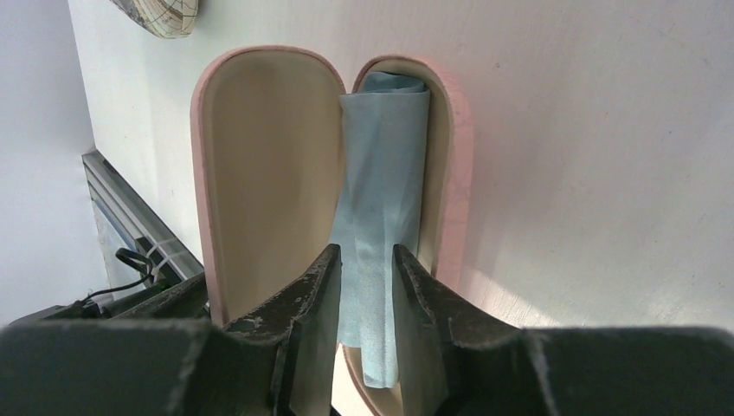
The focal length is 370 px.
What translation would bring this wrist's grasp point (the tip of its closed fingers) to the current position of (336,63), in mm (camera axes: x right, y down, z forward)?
(-13, -82, 17)

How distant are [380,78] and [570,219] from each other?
8.0 cm

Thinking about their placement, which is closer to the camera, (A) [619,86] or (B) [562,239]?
(A) [619,86]

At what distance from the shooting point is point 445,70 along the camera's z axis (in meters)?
0.128

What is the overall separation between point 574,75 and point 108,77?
1.430ft

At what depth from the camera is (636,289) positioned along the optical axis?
110mm

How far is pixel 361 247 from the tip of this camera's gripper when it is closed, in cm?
0.7

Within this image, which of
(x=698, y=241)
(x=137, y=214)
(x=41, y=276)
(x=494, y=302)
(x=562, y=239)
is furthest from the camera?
(x=41, y=276)

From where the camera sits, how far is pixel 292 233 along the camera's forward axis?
15.1 cm

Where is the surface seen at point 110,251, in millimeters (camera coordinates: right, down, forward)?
(-406, 68, 575)

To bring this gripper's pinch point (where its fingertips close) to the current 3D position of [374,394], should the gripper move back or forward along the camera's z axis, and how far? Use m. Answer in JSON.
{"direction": "forward", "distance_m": 0.033}

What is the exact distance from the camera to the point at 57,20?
45.1cm

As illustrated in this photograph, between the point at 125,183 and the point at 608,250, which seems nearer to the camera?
the point at 608,250

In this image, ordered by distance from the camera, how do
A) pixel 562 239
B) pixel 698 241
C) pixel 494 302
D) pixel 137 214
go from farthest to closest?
pixel 137 214 > pixel 494 302 > pixel 562 239 > pixel 698 241

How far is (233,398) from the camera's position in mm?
37

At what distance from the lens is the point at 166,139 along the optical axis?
31.8cm

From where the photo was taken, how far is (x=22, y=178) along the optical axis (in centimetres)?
50.0

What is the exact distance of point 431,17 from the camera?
0.131m

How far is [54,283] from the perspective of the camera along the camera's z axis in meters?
0.595

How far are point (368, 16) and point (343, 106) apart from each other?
41mm

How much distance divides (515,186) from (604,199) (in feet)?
0.088

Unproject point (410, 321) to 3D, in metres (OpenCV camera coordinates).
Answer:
(0.008, 0.023, 0.076)

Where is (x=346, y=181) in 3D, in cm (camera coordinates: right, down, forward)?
(-1.0, -1.1, 15.2)

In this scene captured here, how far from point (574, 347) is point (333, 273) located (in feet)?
0.270

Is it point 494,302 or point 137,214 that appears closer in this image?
point 494,302

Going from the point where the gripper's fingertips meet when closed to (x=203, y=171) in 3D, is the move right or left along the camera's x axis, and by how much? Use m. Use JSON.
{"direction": "left", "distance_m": 0.050}

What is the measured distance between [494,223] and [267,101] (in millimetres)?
90
